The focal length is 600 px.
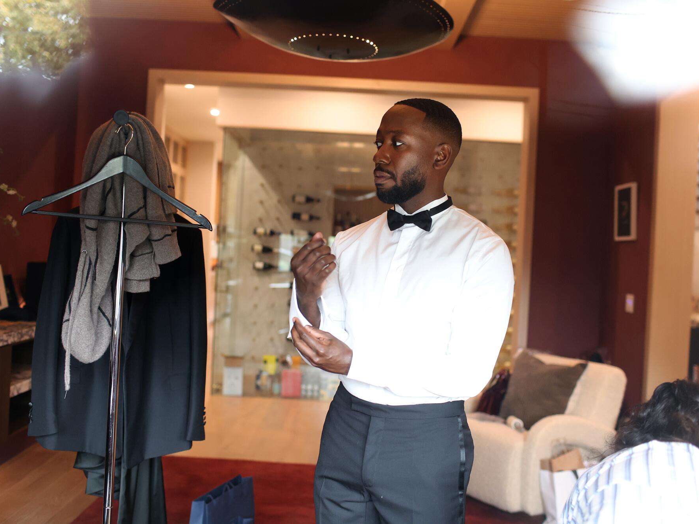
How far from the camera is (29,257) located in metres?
4.12

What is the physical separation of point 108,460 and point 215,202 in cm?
869

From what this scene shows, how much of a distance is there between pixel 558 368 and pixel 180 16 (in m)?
3.59

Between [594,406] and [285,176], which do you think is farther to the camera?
[285,176]

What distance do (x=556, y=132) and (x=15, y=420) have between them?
13.8ft

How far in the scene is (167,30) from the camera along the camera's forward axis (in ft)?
15.0

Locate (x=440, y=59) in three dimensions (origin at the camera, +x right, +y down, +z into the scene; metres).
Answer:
(0.70, -1.55, 4.64)

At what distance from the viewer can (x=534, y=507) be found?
10.3 feet

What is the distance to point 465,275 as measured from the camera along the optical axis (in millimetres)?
1454

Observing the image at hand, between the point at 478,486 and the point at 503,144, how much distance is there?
378 cm

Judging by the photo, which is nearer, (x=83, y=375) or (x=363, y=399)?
(x=363, y=399)

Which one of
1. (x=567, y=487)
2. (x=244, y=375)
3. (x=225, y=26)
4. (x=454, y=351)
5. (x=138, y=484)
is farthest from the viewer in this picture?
(x=244, y=375)

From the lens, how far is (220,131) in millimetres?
6450

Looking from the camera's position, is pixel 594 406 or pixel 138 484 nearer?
pixel 138 484

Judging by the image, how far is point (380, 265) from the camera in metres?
1.58

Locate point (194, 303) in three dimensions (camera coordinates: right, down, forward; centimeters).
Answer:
(-57, 15, 224)

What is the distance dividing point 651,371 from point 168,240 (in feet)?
11.3

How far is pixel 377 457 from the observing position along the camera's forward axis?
143cm

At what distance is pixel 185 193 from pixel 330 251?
9798 millimetres

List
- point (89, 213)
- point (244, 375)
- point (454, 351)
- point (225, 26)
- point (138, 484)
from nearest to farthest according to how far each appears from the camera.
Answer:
1. point (454, 351)
2. point (89, 213)
3. point (138, 484)
4. point (225, 26)
5. point (244, 375)

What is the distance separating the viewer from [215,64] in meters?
4.57

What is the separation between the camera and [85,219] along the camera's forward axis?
1961 mm

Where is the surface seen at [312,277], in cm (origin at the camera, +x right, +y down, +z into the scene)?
(-9, 4, 145)
